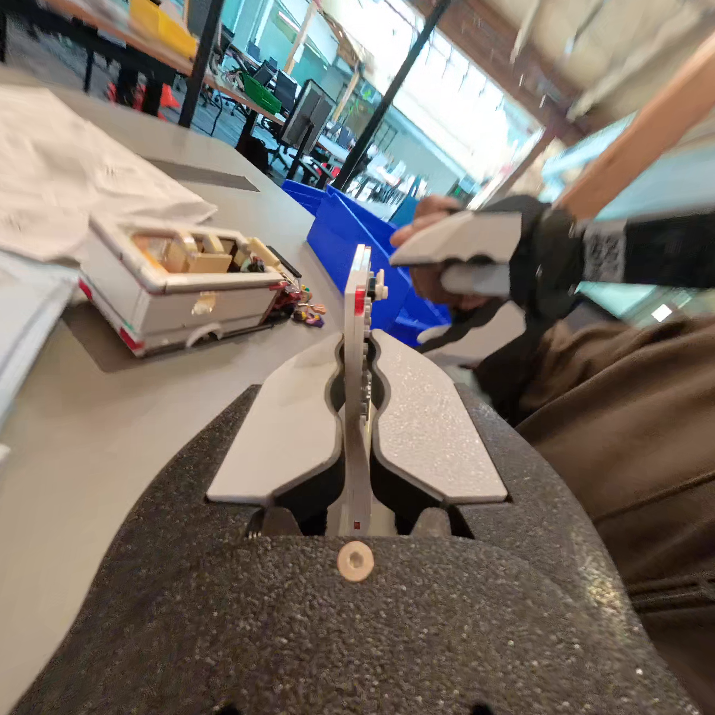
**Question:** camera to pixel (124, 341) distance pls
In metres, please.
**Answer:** 0.21 metres

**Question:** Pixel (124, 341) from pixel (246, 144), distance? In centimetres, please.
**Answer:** 333 centimetres

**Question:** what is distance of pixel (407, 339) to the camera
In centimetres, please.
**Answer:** 48 centimetres

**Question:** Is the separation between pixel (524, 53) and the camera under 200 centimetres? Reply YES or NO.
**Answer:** NO

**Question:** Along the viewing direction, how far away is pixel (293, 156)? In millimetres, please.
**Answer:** 3838 millimetres

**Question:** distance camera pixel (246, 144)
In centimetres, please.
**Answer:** 277 centimetres

